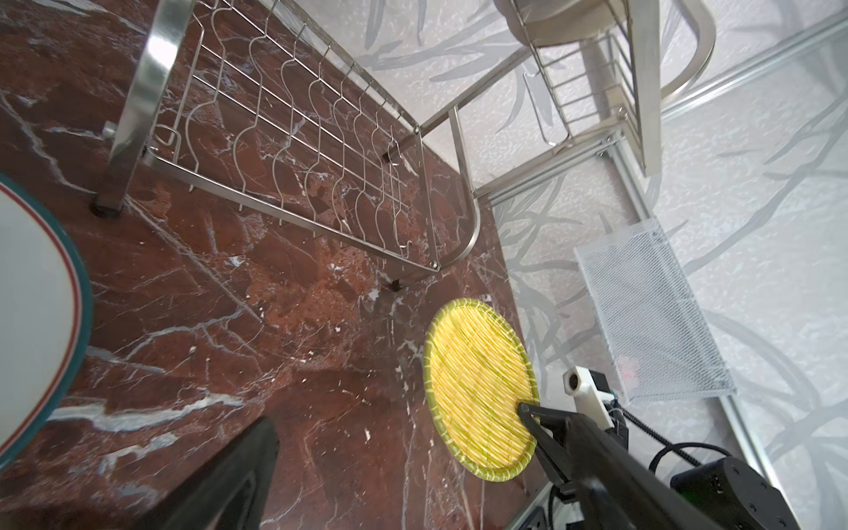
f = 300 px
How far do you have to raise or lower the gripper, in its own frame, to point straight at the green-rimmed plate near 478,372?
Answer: Down 0.173 m.
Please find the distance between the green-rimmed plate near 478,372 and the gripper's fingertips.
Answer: 0.270 m.
